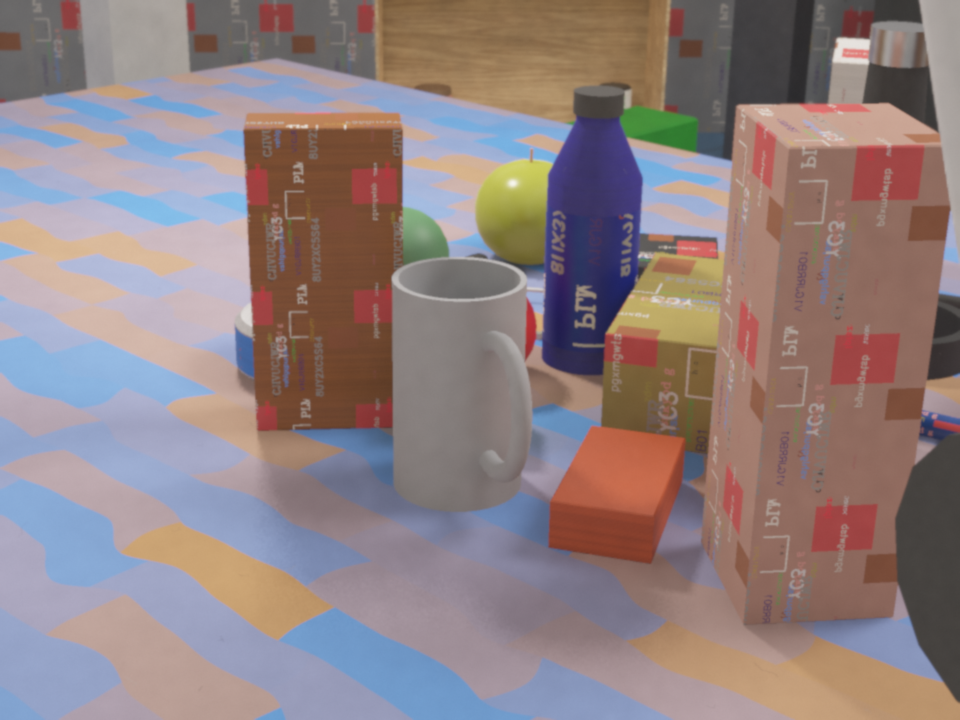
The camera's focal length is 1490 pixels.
What's the z-distance of the box seen at column 323, row 266 from the camera in millimetres? Leave out the unit.
Answer:
797
which one closer to camera, the bottle seen at column 590, row 233 or the spot at column 643, row 133?
Answer:
bottle seen at column 590, row 233
Tell me the distance from the viewpoint to the spot at column 90, row 27. Use millimetres. Leave out the unit.
Answer:
2749
What's the depth to the mug seen at column 459, row 383 in millimetres? Leave out the unit.
Answer:
720
What is the distance between the camera and the spot at column 780, row 455 in millimetres? Leave out the unit.
Answer:
623
